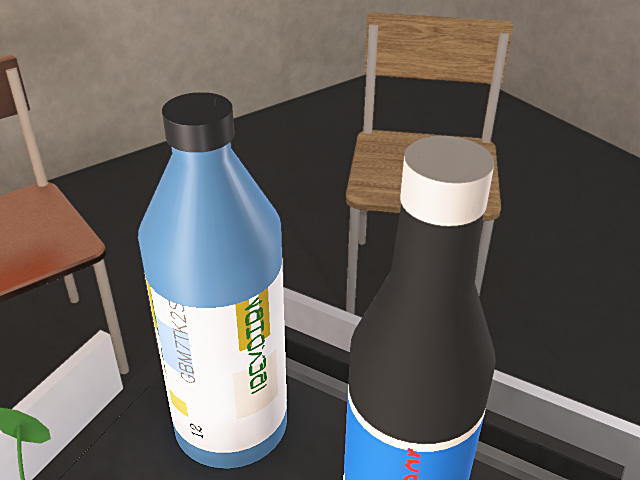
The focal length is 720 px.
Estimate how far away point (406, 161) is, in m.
0.241
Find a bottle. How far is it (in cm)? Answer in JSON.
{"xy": [216, 290], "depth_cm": 32.9}
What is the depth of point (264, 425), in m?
0.403
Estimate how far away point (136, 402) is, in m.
0.450
